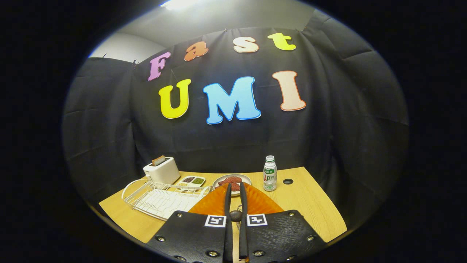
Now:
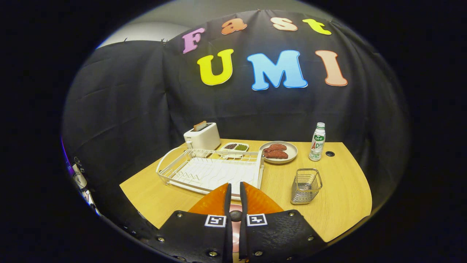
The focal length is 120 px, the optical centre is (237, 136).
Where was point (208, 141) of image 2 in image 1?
[166, 175]
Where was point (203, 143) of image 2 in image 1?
[160, 177]
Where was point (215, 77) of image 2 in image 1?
[173, 111]
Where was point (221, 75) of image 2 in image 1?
[178, 108]
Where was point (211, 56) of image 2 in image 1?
[171, 86]
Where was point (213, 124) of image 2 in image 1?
[171, 159]
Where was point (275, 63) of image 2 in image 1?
[229, 94]
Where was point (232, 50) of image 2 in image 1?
[189, 80]
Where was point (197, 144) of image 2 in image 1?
[155, 177]
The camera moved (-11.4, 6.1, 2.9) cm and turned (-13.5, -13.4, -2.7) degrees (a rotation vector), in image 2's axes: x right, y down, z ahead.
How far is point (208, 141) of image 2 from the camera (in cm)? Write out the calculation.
In image 1: (166, 175)
Lens distortion: too large to triangulate
Depth ≈ 68.9 cm
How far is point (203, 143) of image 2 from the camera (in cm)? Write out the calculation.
In image 1: (160, 177)
Lens distortion: too large to triangulate
Depth ≈ 63.9 cm
